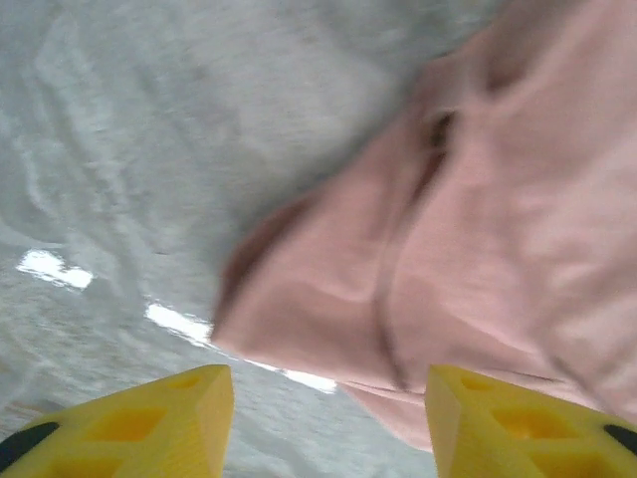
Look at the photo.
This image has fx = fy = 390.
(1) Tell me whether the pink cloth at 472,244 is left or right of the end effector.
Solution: Right
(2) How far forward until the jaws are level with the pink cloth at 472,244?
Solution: Approx. 103 millimetres
